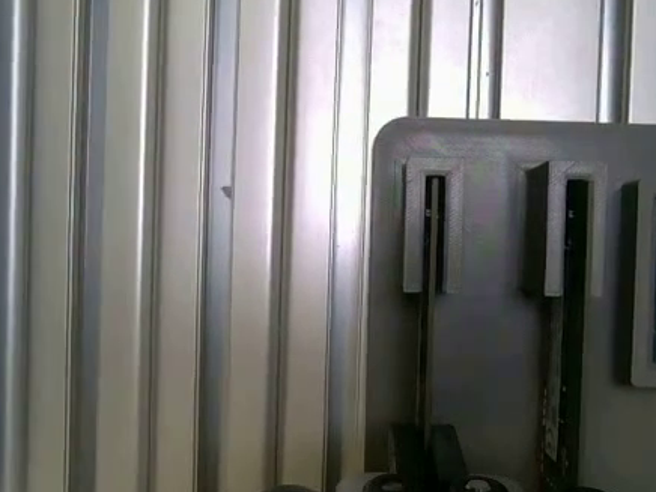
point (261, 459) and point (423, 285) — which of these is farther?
point (261, 459)

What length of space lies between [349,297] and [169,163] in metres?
0.069

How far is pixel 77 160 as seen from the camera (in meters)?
0.189

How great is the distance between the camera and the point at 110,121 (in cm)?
18.6

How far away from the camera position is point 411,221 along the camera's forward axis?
0.495 ft

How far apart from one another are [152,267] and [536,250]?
114 mm

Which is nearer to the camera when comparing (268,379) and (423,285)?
(423,285)

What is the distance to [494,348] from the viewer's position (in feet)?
0.553

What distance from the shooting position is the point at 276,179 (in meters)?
0.183

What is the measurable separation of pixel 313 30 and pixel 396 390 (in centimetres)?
11.1

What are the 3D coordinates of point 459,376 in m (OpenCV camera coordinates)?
(0.038, 0.038, 0.169)

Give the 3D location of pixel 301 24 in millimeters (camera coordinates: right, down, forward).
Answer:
(-8, -67, 182)

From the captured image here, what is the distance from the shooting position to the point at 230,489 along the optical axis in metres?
0.183

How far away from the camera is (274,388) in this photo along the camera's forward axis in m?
0.183

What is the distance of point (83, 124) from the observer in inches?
7.45

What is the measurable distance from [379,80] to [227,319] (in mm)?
87

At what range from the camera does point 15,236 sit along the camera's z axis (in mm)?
189

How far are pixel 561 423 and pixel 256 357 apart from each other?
0.297ft

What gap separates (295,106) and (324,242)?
42 millimetres

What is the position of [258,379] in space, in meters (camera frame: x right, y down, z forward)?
(-0.021, 0.041, 0.183)
